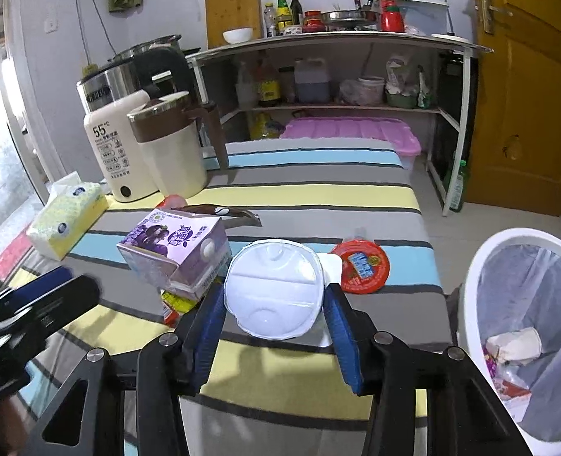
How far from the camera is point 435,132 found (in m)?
1.078

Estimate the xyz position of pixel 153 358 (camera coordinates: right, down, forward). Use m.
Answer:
(-0.039, 0.040, 0.063)

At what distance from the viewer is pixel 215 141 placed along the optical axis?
0.984ft

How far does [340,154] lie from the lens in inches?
14.51

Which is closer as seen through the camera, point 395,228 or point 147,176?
point 395,228

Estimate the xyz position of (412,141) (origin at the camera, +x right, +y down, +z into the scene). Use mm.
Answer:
(490, -318, 813)

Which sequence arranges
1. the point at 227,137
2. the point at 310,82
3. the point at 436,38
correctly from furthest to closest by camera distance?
the point at 227,137 → the point at 310,82 → the point at 436,38

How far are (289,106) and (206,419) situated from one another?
1207 millimetres

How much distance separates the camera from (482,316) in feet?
0.731

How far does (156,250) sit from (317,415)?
0.475 feet

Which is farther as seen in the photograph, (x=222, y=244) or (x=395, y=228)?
(x=395, y=228)

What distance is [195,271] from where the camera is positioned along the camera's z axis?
153 millimetres

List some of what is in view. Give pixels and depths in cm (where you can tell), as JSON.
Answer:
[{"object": "red foil lid", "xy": [362, 265], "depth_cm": 17.4}, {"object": "white yogurt cup", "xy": [275, 292], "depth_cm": 10.8}, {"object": "white bin", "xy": [540, 346]}, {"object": "purple milk carton", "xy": [180, 250], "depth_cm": 14.9}, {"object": "yellow-and-red wrapper", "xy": [173, 304], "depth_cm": 17.7}, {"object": "brown sachet", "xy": [217, 212]}]

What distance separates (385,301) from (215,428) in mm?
149

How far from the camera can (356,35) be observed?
2.107 ft

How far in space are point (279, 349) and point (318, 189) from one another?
7.79 inches

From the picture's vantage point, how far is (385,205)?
0.861 ft

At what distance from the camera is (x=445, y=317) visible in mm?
155
